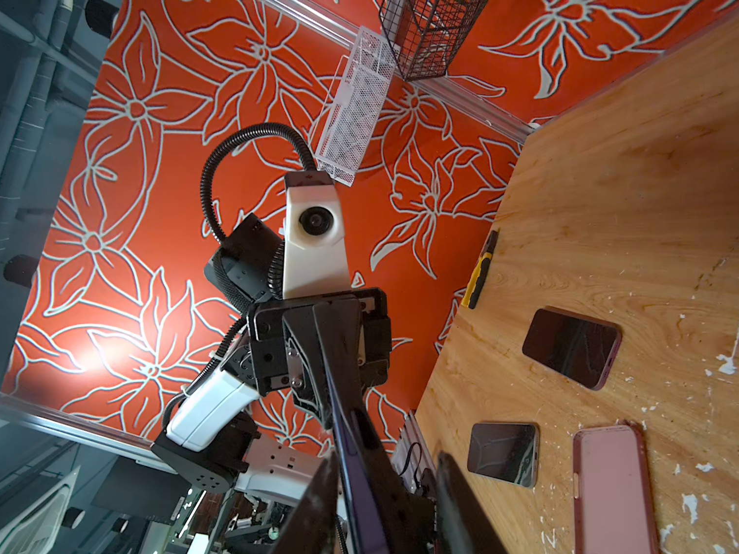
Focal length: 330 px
**Question:** To centre the pink case seen at <614, 518> in the next shot, should the wrist yaw right or left?
a) left b) right
**Answer:** b

**Question:** If each half of the frame held a separate inventory, which half's inventory, left or right, would be missing the phone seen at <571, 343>?
a) right b) left
**Answer:** b

